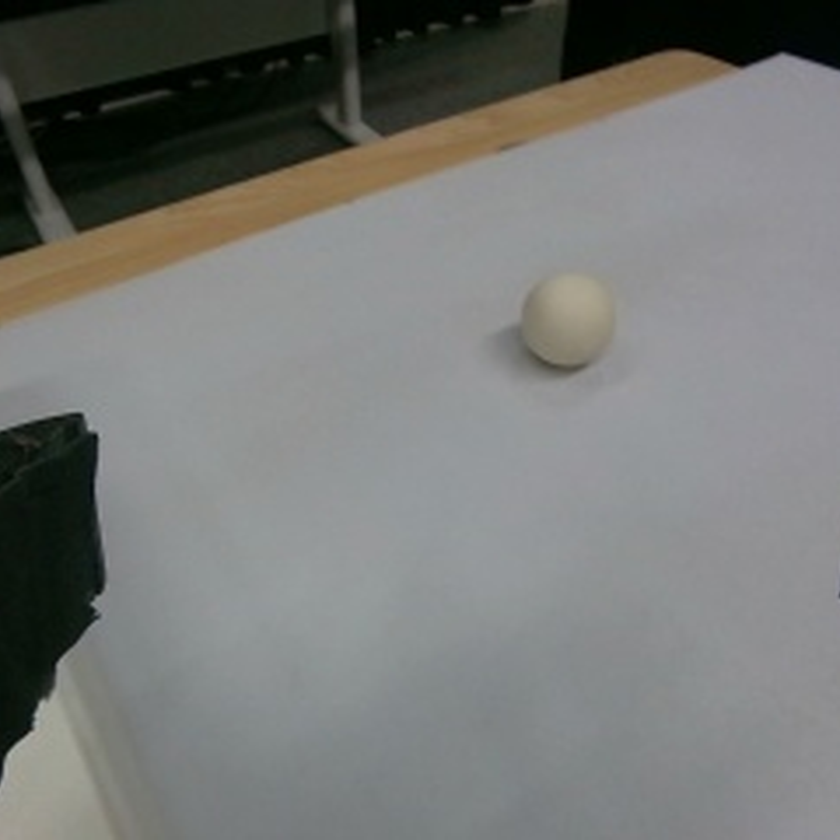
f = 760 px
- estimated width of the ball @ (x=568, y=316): 4 cm
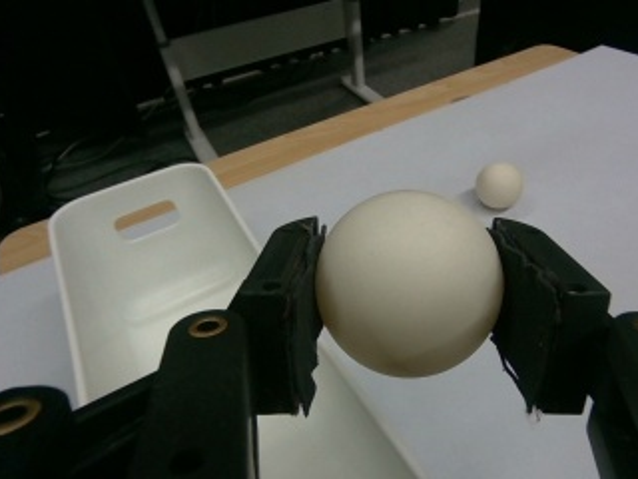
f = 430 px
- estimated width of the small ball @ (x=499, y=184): 4 cm
